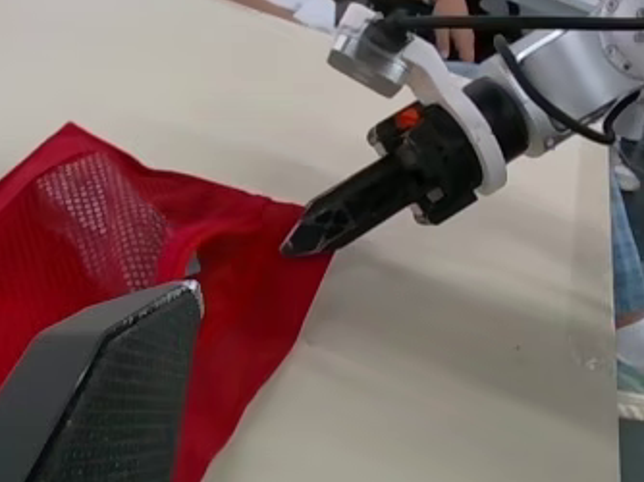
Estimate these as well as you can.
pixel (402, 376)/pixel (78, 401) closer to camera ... pixel (78, 401)
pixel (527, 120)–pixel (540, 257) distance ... 12.5 cm
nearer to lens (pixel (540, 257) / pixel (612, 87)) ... pixel (612, 87)
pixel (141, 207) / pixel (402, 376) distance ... 15.7 cm
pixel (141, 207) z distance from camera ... 39.5 cm
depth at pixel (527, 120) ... 38.0 cm
